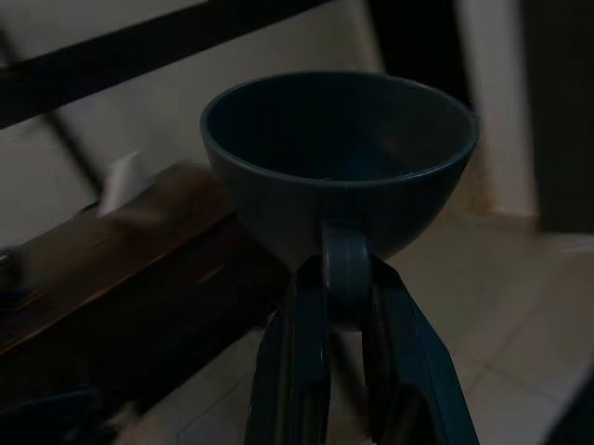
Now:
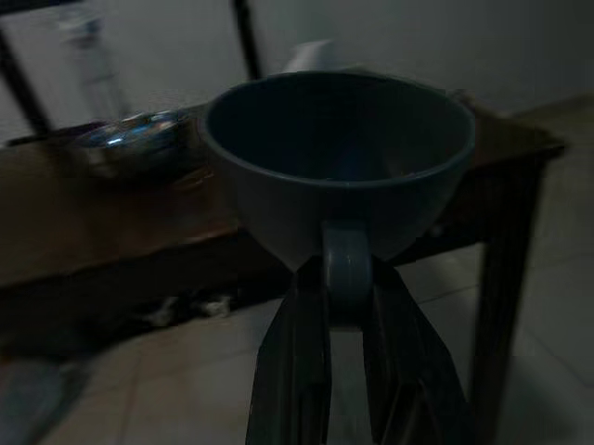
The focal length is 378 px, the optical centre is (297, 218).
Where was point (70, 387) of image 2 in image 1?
out of view
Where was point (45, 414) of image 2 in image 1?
out of view
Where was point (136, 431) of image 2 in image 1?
out of view
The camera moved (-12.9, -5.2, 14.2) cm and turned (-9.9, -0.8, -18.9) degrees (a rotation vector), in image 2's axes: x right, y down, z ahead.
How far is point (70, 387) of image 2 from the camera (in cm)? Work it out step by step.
Same point in image 1: out of view, so can't triangulate
Depth by eye ≈ 100.2 cm
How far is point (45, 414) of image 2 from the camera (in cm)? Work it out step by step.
Same point in image 1: out of view, so can't triangulate
Depth by eye ≈ 93.7 cm
